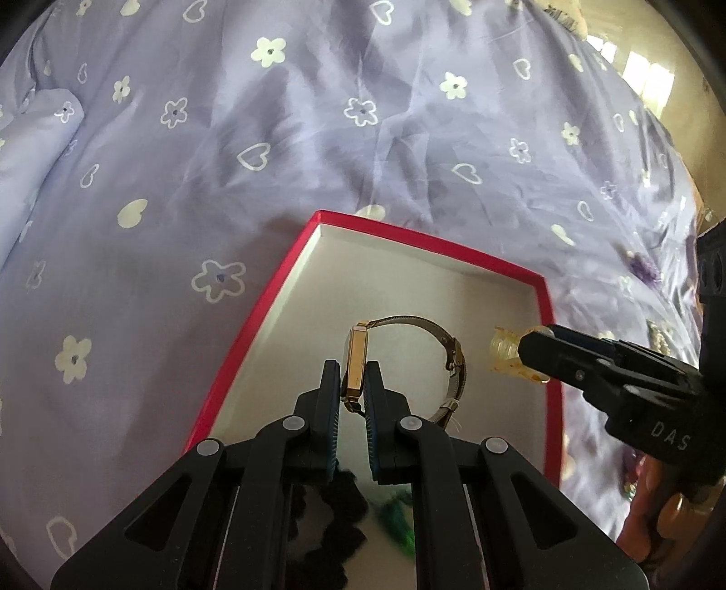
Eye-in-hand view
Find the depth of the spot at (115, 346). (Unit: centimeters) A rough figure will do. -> 15 cm.
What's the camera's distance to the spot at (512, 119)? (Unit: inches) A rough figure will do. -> 12 in.
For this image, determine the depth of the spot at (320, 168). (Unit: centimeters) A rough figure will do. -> 27 cm.
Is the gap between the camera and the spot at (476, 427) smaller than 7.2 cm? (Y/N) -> N.
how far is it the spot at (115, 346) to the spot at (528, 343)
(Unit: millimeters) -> 264 mm.
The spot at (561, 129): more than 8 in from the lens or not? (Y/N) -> Y.
